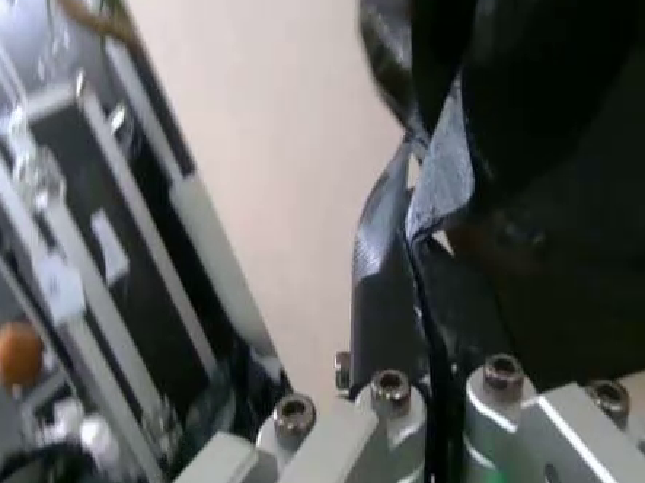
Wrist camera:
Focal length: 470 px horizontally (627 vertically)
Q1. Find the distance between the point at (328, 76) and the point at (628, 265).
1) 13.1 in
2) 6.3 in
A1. 1

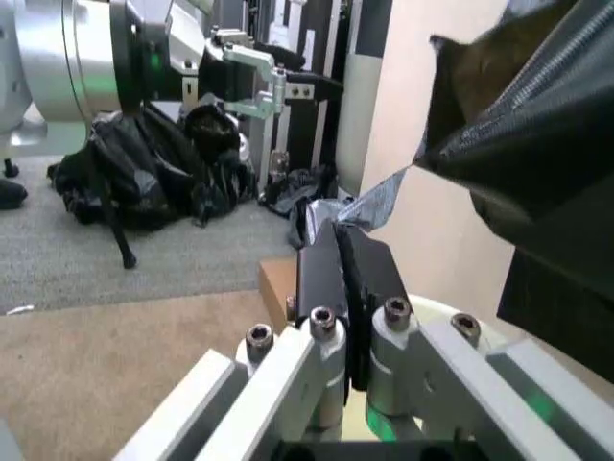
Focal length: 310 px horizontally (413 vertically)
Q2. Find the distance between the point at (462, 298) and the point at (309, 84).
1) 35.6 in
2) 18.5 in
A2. 2

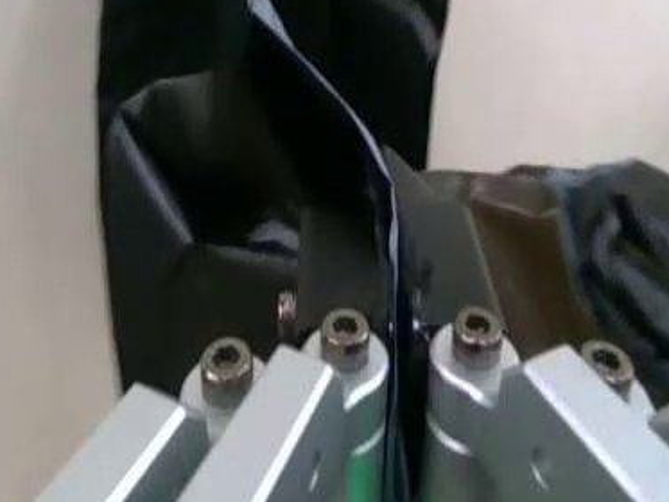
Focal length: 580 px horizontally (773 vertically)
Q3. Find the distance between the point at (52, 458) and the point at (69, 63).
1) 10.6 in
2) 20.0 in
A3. 1

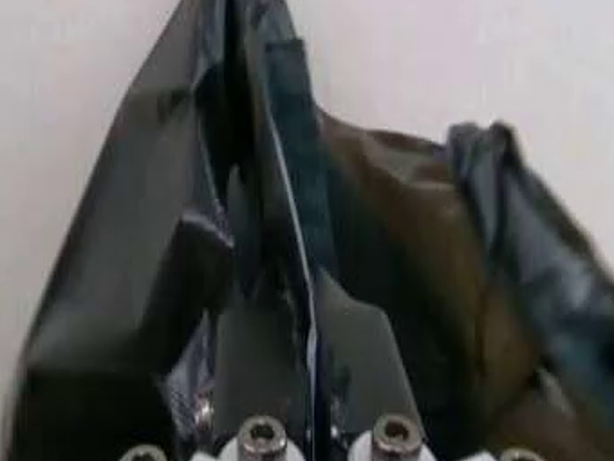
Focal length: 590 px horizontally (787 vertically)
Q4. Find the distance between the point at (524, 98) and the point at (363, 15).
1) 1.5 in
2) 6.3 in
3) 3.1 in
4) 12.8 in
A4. 2

